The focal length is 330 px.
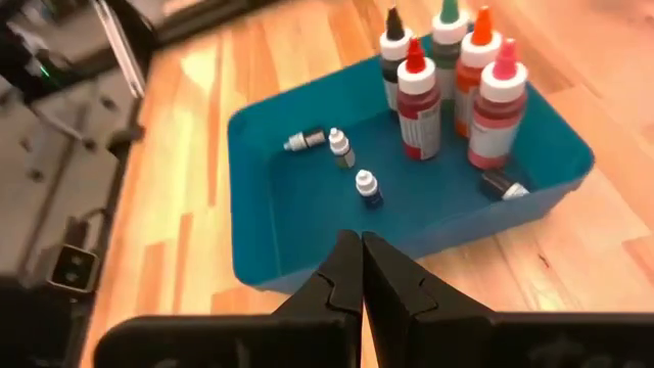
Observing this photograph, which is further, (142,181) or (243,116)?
(142,181)

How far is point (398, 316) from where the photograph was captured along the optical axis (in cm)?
6.7

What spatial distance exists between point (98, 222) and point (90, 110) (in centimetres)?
224.0

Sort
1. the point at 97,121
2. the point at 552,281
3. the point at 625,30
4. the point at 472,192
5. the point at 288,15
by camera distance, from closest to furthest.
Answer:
the point at 552,281, the point at 472,192, the point at 625,30, the point at 288,15, the point at 97,121

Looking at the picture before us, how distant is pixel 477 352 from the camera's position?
3.8cm

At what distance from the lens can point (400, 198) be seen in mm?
307

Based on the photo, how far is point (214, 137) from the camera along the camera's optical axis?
0.433 metres

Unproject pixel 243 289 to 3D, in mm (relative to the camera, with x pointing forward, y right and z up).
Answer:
(307, -78, -96)

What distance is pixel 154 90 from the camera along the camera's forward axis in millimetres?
543

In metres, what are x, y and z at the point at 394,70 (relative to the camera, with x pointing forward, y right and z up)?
(0.287, 0.058, 0.100)

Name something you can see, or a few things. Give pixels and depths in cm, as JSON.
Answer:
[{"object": "tiny pale food coloring bottles", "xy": [367, 186], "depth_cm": 27.9}]

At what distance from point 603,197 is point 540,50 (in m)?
0.179

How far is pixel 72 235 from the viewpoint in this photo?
0.361m

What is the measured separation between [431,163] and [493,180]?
0.194 ft

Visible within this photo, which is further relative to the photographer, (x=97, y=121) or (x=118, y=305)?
(x=97, y=121)

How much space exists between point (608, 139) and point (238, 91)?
0.423m

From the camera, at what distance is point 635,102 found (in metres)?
0.287

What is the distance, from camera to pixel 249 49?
52.1 cm
